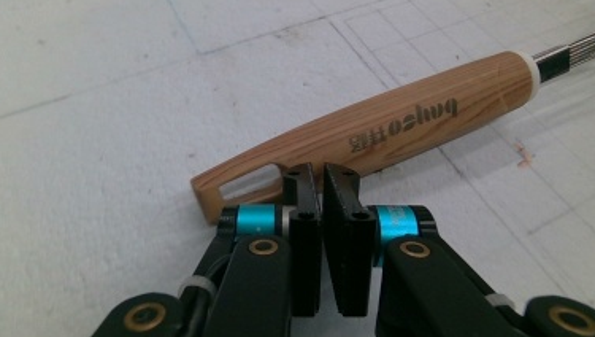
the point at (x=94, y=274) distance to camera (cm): 10
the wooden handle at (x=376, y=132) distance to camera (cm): 11
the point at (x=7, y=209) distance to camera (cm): 11
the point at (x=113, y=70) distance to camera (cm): 14
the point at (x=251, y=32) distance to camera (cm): 16
